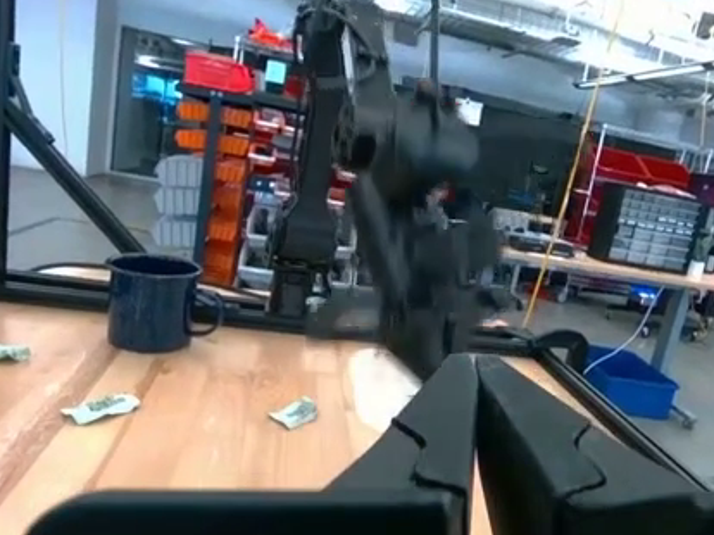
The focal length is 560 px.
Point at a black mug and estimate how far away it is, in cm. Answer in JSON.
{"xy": [156, 280], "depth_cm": 58.3}
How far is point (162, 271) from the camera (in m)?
0.644
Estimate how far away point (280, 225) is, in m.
0.709
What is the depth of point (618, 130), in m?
5.165
